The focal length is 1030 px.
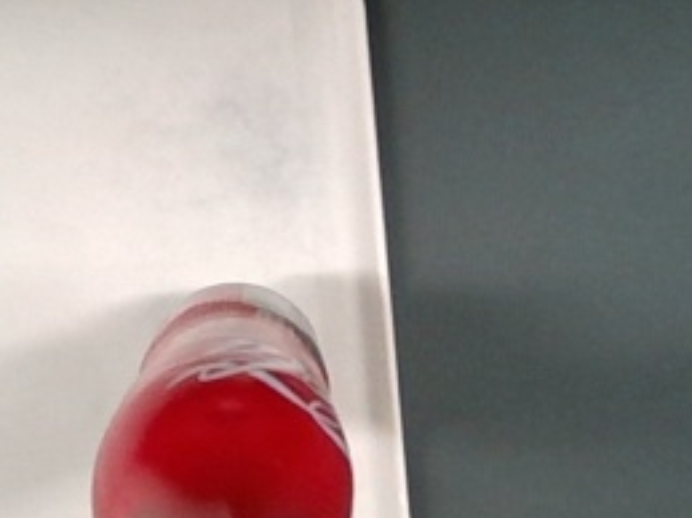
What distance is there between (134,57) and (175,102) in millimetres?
20

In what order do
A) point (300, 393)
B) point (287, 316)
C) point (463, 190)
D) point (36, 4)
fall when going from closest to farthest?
point (300, 393), point (287, 316), point (36, 4), point (463, 190)

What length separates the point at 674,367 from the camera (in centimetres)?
36.4

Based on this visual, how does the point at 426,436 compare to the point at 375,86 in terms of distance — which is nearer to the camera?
the point at 375,86

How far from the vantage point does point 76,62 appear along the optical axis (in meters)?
0.330

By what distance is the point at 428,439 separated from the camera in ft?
1.190

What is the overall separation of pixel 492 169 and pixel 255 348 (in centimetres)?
15.6

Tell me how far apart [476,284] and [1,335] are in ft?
0.533

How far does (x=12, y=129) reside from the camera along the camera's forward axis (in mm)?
332

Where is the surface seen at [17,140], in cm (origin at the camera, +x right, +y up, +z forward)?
(-10.9, 3.9, 33.3)

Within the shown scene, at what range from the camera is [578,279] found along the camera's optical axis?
0.357 meters

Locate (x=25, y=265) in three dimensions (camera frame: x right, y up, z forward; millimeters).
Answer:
(-108, -2, 340)

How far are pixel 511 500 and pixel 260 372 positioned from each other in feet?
0.648

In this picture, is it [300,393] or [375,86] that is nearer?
[300,393]

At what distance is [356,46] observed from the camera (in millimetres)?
332

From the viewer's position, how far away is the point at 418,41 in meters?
0.339

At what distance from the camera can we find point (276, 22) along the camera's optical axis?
0.332 meters

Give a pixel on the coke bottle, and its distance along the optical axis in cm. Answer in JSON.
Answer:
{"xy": [212, 511], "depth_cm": 16.4}
